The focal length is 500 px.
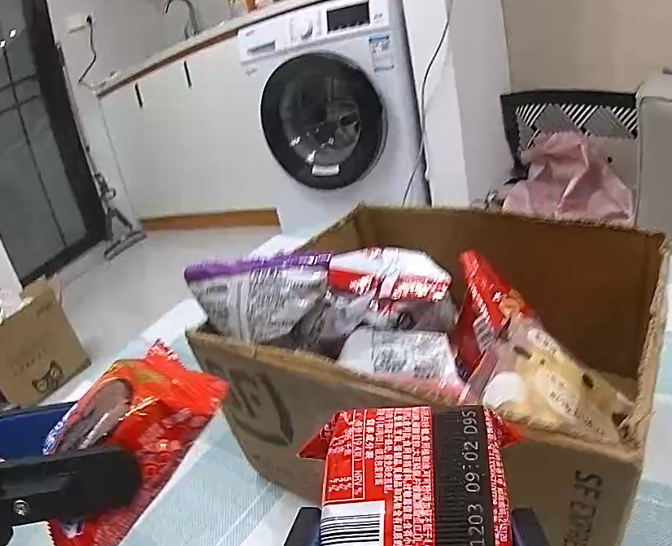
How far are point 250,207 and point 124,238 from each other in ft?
3.009

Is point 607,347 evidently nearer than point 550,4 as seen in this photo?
Yes

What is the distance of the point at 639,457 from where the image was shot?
0.358 ft

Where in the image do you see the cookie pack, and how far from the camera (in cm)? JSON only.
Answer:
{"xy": [149, 424], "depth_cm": 14.4}

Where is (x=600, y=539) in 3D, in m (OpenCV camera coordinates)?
(0.085, 0.083, 0.128)

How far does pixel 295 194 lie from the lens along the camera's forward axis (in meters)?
1.837

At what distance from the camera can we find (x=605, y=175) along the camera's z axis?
158.7cm

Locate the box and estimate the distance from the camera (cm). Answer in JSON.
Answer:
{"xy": [588, 489], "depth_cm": 12.2}

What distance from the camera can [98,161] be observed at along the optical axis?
2.494 metres

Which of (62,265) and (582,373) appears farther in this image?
(62,265)

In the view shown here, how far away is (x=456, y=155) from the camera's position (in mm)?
1486

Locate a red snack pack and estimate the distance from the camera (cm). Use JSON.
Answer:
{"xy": [417, 513], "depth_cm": 9.7}

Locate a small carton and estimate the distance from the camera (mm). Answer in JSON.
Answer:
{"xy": [27, 334], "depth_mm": 1296}

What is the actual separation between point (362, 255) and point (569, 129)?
1.697 m

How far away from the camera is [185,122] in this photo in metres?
2.133

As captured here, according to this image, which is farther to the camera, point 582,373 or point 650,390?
point 582,373

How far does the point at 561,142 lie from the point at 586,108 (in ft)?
0.559

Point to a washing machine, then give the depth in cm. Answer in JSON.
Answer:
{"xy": [328, 107], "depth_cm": 167.5}

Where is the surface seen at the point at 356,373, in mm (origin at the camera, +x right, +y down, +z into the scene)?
(7, 34, 168)

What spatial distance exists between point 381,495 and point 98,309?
2086 mm

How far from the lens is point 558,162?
1.661 m

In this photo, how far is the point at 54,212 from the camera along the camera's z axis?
2343 millimetres
